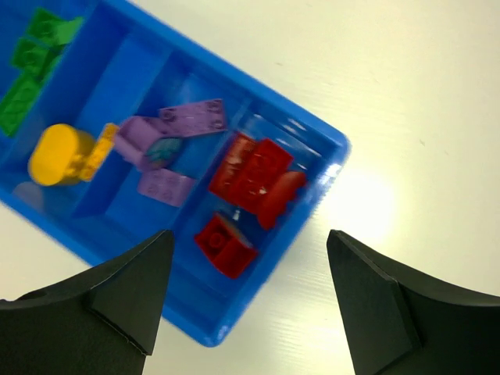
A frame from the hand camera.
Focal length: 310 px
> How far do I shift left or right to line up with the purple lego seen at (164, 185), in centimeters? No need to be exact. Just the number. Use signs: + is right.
-9
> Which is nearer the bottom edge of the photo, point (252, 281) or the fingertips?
Point (252, 281)
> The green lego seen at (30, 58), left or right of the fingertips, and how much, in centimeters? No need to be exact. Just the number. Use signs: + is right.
-23
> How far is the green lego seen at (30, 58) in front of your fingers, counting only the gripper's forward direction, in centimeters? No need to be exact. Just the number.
23
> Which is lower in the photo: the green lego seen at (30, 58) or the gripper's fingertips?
The gripper's fingertips
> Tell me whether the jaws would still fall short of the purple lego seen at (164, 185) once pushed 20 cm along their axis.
No
